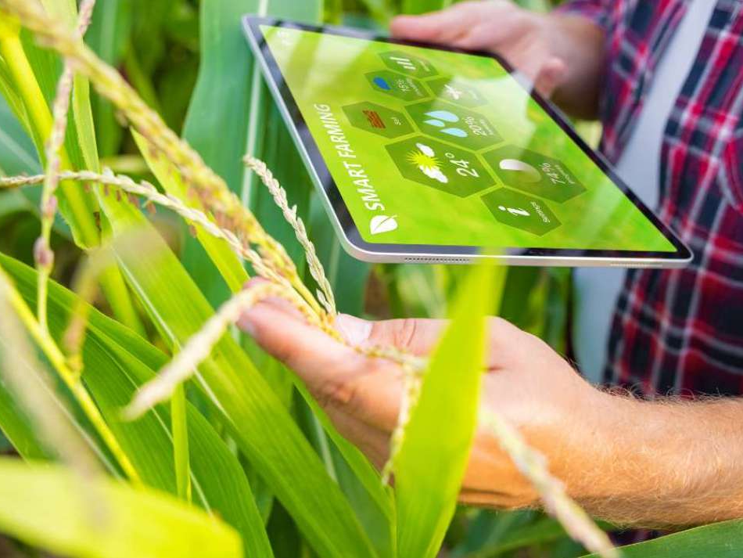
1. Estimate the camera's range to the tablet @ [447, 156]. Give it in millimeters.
494
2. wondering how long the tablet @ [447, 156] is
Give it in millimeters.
263
